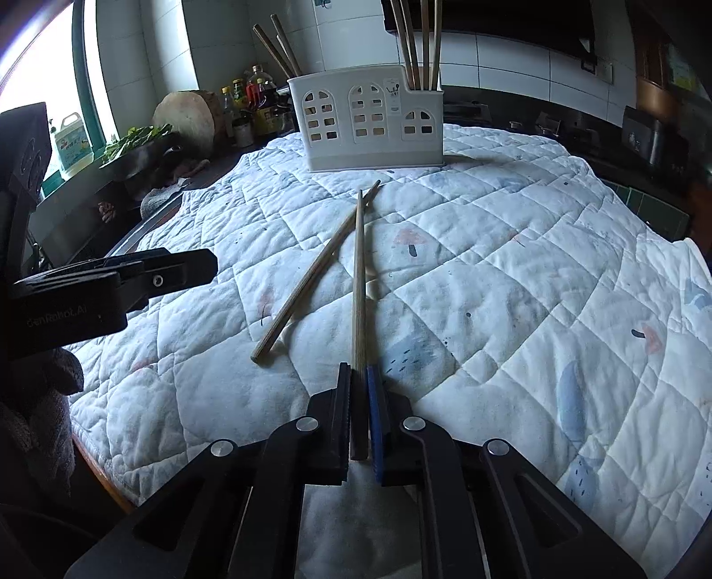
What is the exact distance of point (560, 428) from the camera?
3.56 inches

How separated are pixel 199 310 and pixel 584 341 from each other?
0.849 feet

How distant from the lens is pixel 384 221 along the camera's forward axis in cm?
22.7

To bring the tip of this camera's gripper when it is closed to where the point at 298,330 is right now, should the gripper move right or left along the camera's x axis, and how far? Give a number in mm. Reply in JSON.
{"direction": "left", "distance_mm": 34}

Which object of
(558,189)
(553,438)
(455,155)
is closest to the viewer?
(553,438)

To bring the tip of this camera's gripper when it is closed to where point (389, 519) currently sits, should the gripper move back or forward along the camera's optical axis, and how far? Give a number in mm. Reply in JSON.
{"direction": "back", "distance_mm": 48}

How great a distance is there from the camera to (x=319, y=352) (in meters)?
0.14

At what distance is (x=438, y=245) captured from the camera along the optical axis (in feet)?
0.64

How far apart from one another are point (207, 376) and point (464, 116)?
3.089ft

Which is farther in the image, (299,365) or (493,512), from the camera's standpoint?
(299,365)

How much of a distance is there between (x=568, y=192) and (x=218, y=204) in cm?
47.5

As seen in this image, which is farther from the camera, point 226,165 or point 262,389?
point 226,165

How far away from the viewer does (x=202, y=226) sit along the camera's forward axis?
29.2 cm

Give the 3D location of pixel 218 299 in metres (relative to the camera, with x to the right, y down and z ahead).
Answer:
(-0.101, -0.003, 0.186)

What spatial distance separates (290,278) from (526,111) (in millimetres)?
1218

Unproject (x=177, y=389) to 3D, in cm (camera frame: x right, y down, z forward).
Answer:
(-10.6, 5.2, 13.4)

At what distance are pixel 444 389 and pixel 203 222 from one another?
328 millimetres

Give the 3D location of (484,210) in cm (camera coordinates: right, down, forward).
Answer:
(12.3, -8.8, 22.8)

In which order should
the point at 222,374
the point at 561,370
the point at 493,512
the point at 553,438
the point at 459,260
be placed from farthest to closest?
the point at 459,260 > the point at 222,374 > the point at 561,370 > the point at 553,438 > the point at 493,512

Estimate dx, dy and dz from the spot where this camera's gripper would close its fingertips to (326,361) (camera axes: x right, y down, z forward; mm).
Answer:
(-15, -7, 9)

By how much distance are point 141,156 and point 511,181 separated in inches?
35.25

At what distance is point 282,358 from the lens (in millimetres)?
143

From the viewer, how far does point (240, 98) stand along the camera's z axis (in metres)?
0.74

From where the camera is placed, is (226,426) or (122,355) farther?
(122,355)

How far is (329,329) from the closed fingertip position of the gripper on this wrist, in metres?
0.04

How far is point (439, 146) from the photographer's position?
303 millimetres

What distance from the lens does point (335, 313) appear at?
0.16 meters
